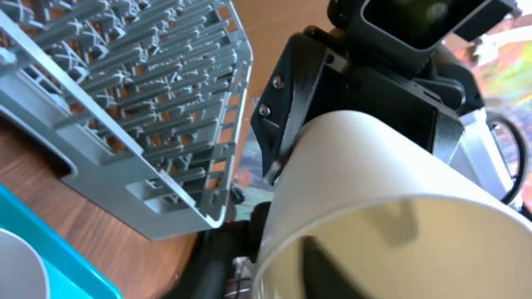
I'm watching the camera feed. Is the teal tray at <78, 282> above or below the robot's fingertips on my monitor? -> below
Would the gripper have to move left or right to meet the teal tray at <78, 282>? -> left
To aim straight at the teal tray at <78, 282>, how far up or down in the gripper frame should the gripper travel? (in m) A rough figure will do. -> down by 0.17 m
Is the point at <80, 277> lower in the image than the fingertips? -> yes
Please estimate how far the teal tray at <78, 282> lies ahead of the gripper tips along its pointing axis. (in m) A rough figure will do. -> around 0.11 m
